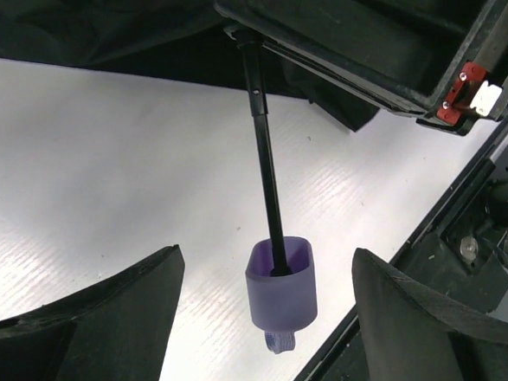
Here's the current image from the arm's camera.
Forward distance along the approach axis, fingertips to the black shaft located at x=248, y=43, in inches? 2.1 inches
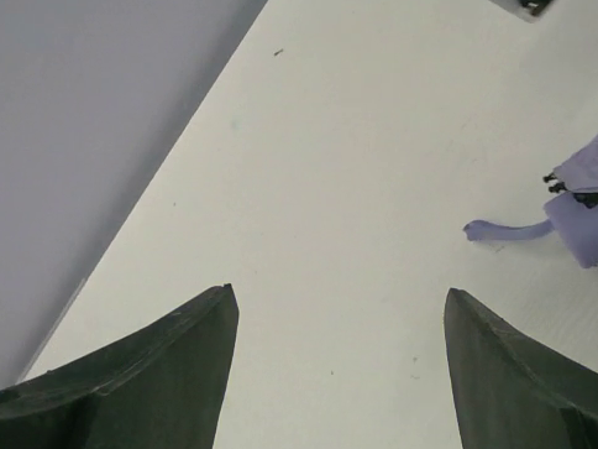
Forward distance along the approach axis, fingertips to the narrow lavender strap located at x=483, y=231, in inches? 5.7 inches
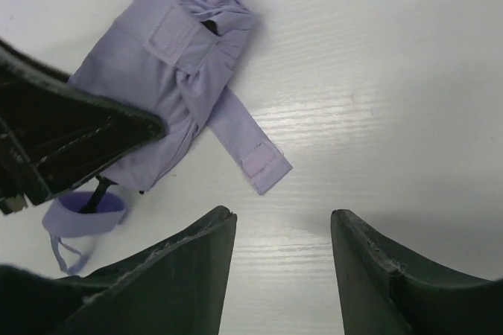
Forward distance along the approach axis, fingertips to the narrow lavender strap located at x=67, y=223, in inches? 1.5 inches
